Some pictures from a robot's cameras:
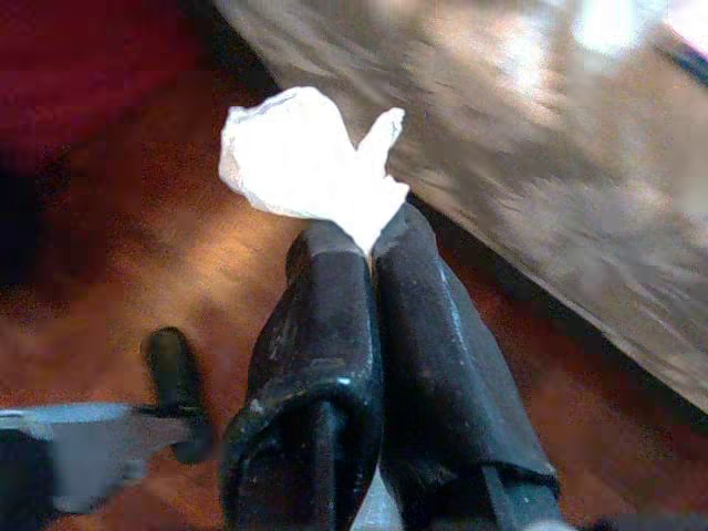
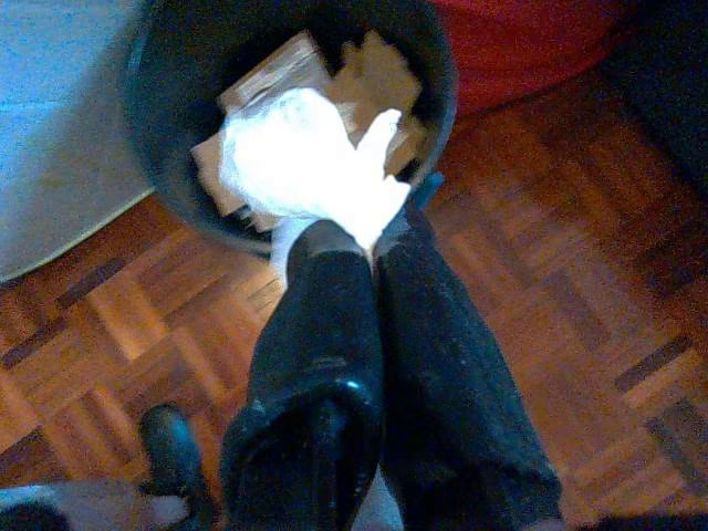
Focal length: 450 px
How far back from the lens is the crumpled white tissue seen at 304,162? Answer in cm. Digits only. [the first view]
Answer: 8.9
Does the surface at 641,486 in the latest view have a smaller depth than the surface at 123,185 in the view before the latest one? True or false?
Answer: True
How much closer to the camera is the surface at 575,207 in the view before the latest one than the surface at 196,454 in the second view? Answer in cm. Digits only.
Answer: 37.8
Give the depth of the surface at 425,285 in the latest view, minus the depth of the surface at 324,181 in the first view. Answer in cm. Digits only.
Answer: -2.4
